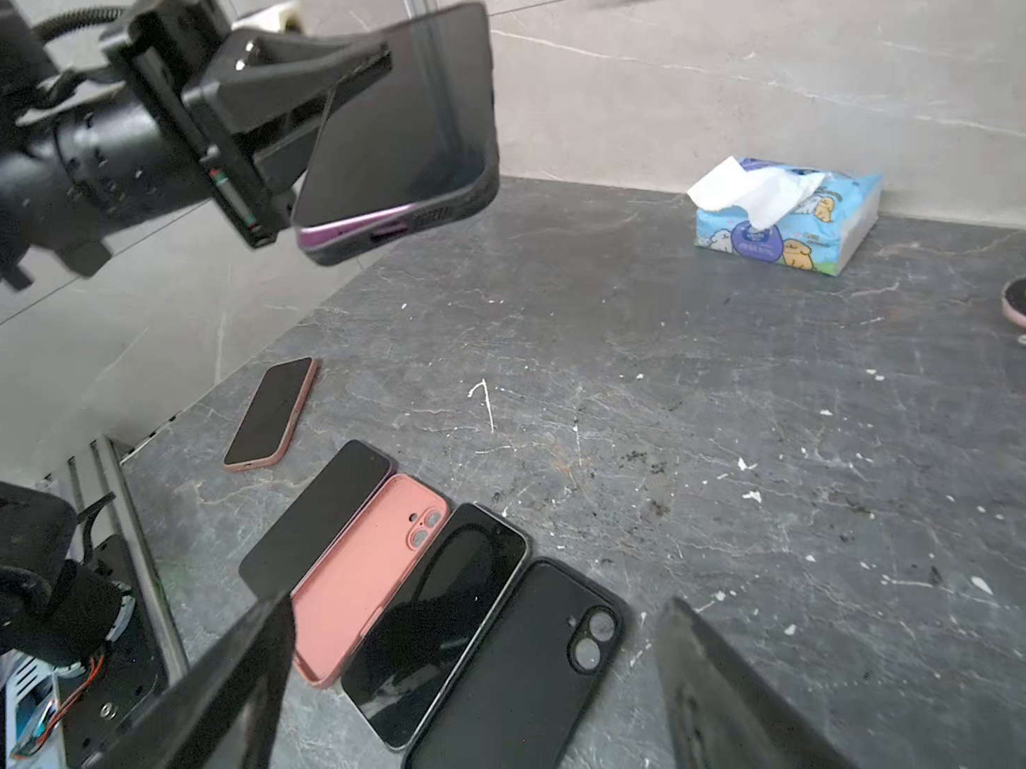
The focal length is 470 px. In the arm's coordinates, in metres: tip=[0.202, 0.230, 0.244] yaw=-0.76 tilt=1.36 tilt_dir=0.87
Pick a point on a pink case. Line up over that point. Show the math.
Pink case: pixel (340, 598)
Where the gripper would land: below the image
Gap right in the image ~ -0.170 m
Gap up in the image ~ 0.128 m
Image right, in the arm's axes = (cos(yaw), sin(yaw)) = (cos(-0.76), sin(-0.76)) = (0.725, -0.689)
Image up, in the arm's axes = (-sin(yaw), cos(yaw)) = (0.689, 0.725)
Move = gap right * image right + gap up * image up = -0.170 * (0.725, -0.689) + 0.128 * (0.689, 0.725) = (-0.035, 0.210) m
New position = tip + move = (0.202, 0.230) + (-0.035, 0.210) = (0.167, 0.440) m
Length of the move = sqrt((-0.035)**2 + 0.210**2) = 0.213 m
Lined up before the move (within 0.02 m)? 0.213 >= 0.02, so no
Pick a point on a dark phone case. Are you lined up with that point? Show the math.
Dark phone case: pixel (504, 721)
Where the gripper would land: below the image
Gap right in the image ~ -0.045 m
Gap up in the image ~ 0.044 m
Image right, in the arm's axes = (cos(yaw), sin(yaw)) = (cos(-0.76), sin(-0.76)) = (0.725, -0.689)
Image up, in the arm's axes = (-sin(yaw), cos(yaw)) = (0.689, 0.725)
Move = gap right * image right + gap up * image up = -0.045 * (0.725, -0.689) + 0.044 * (0.689, 0.725) = (-0.002, 0.063) m
New position = tip + move = (0.202, 0.230) + (-0.002, 0.063) = (0.200, 0.293) m
Length of the move = sqrt((-0.002)**2 + 0.063**2) = 0.063 m
Lined up (within 0.02 m)? 0.063 >= 0.02, so no
